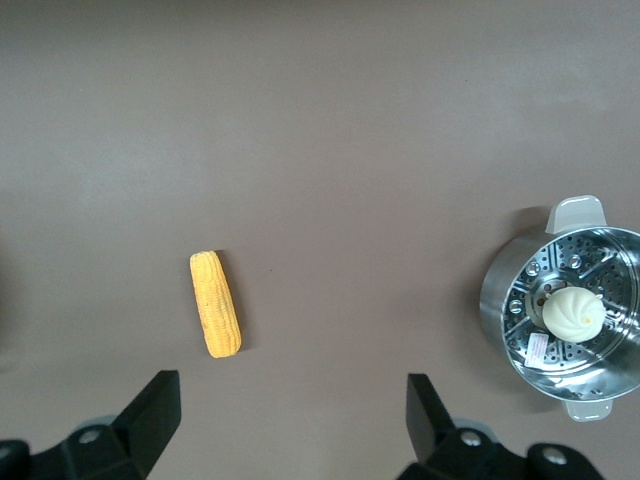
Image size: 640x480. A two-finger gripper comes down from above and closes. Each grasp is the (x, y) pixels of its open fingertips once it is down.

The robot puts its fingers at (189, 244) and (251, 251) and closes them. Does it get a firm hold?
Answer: No

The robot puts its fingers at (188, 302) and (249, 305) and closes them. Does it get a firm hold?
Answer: Yes

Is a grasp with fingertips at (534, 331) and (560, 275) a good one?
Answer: No

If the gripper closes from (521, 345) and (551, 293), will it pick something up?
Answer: No

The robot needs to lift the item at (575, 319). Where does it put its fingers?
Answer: [[553, 339], [586, 285]]

